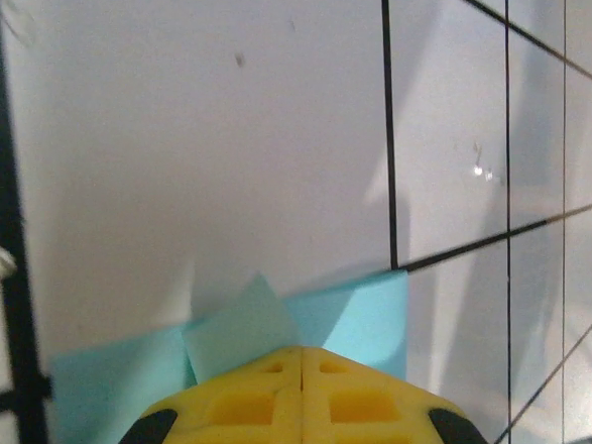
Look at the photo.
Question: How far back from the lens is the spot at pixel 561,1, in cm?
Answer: I'd estimate 24.5 centimeters.

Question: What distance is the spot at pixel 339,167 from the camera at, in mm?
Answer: About 108 millimeters from the camera.

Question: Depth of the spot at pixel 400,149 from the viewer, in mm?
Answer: Close to 128 millimeters.

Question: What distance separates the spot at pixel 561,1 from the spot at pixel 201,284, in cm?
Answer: 28.7 centimeters

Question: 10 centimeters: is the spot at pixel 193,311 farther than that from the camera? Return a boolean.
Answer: false

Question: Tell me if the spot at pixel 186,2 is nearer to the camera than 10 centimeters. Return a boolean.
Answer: true

